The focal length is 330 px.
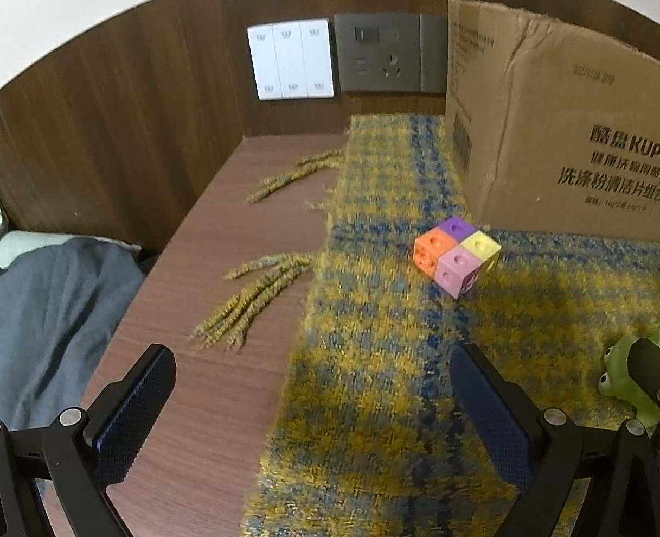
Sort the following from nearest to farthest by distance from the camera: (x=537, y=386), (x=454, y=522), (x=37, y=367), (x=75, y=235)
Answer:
(x=454, y=522)
(x=537, y=386)
(x=37, y=367)
(x=75, y=235)

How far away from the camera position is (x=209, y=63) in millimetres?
319

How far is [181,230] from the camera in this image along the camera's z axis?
27.5 centimetres

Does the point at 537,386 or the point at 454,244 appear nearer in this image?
the point at 537,386

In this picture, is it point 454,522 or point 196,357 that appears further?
point 196,357

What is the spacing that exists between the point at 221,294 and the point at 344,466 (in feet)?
0.462

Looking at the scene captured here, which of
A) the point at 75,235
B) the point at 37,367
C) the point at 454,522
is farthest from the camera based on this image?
the point at 75,235

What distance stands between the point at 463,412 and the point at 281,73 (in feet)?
1.131

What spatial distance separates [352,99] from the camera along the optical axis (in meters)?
0.332

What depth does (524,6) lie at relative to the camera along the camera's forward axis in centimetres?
21.1

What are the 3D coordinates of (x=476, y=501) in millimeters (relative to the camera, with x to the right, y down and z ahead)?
(66, 104, 111)

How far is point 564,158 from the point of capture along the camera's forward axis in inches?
6.59

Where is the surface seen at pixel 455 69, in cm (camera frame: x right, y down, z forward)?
(11.1, -16.8, 23.6)

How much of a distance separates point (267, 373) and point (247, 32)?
0.336 meters

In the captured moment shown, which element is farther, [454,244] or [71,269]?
[71,269]

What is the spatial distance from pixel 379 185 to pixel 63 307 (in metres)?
0.505

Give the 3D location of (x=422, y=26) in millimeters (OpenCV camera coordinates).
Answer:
(95, -235, 256)

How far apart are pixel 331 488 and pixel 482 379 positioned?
0.088m

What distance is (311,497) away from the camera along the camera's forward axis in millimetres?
123

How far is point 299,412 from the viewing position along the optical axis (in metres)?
0.152

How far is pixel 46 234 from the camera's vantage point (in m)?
0.622

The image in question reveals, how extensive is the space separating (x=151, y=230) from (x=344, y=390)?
54.2 cm

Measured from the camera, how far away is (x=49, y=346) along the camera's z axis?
0.381 metres
